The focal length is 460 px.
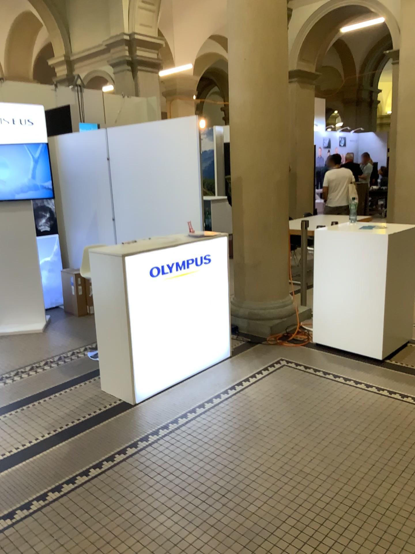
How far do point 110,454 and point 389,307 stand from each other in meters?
2.24

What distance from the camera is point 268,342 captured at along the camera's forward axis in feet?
13.6

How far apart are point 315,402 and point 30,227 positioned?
3198 mm

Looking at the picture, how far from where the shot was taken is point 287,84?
411 centimetres

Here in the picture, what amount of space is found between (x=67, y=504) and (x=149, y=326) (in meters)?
1.22

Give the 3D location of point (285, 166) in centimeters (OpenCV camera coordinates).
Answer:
(70, -99, 421)

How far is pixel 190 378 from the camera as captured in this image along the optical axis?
3414 millimetres

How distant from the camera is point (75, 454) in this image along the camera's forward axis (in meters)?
2.54

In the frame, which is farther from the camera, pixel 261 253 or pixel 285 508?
pixel 261 253

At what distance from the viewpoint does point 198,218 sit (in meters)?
4.04

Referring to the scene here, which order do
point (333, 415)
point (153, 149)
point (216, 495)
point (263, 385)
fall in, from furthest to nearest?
point (153, 149)
point (263, 385)
point (333, 415)
point (216, 495)

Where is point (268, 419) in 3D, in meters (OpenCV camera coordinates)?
(0.36, 0.88, 2.81)

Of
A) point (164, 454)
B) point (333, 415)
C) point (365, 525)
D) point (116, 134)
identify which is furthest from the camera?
point (116, 134)

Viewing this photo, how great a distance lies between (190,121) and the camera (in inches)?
154

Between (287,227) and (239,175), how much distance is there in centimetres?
67

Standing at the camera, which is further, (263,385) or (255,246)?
(255,246)

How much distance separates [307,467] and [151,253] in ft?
5.19

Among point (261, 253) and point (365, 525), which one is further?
point (261, 253)

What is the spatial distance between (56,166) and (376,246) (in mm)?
3109

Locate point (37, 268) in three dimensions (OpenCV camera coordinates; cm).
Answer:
(-174, -7, 470)

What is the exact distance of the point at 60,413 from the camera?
299cm

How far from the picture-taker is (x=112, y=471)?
2.38 meters

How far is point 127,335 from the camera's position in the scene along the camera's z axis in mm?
2986
